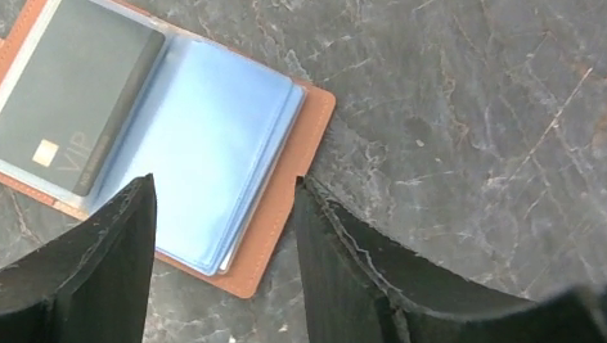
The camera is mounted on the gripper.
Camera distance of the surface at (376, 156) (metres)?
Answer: Roughly 0.276 m from the viewpoint.
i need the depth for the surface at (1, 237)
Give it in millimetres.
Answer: The depth is 246 mm.
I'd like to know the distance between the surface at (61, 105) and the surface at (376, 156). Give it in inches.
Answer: I'd say 5.9 in.
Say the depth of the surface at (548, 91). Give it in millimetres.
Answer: 292 mm.
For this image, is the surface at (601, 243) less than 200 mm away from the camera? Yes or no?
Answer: No
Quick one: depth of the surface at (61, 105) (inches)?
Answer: Maybe 9.6 in.
